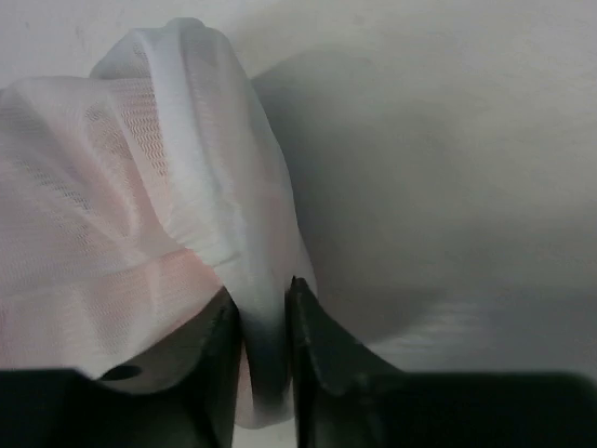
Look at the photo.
1. Along the viewing direction, how far away is point (x=517, y=122) in mm? Reply in plain English.
Roughly 154mm.
2. Along the viewing direction, how far away is point (x=254, y=405) in mm? Reply in plain English.
Roughly 129mm.
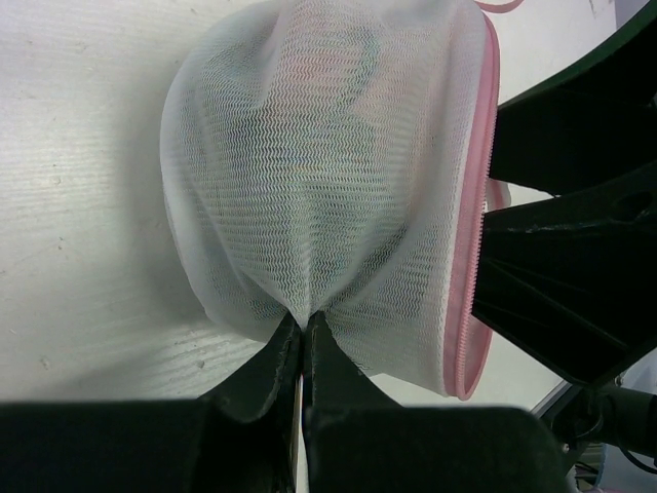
3. Along the viewing direction, how far away is point (x=486, y=308) in mm? Reply in plain English.
Roughly 139mm.
4. Along the viewing direction, how far away is point (x=59, y=289) in mm? Reply in plain English.
Roughly 152mm.
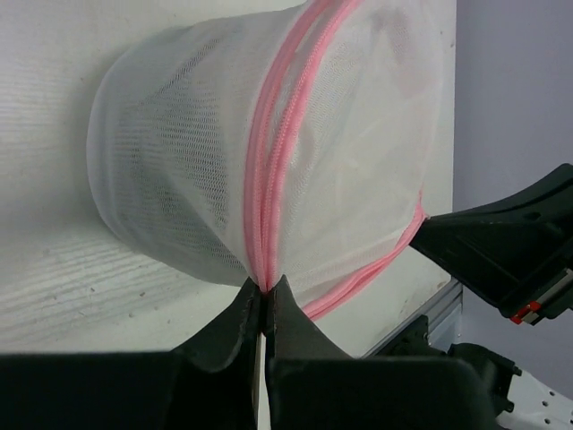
5. Along the viewing direction, how far away is point (x=508, y=55) in mm? Reply in plain English.
Roughly 616mm.
6. Along the viewing direction, how far away is point (x=354, y=305) in mm? Reply in plain English.
Roughly 443mm.
